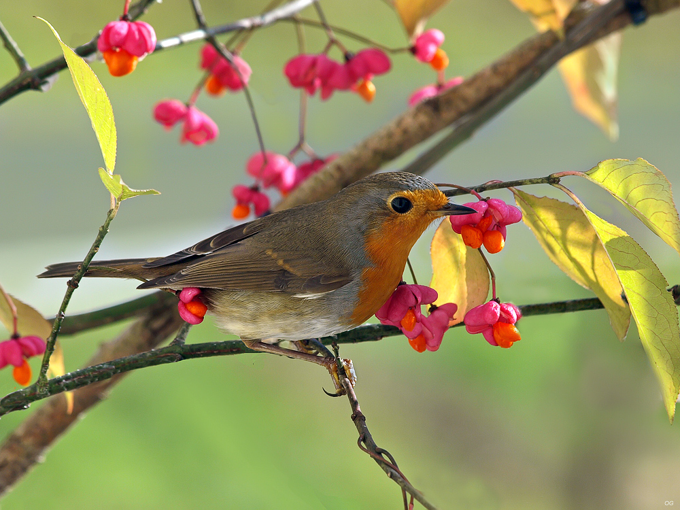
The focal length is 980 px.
**Is the green stem seen at (67, 298) nearer to the point the photo was taken from than the spot at pixel (28, 342)?**
Yes

**How far from the camera would you say the spot at pixel (366, 60) is? (in inches)**
15.1

**Which sits further from the lens, the robin or the green leaf seen at (92, 100)?**
robin

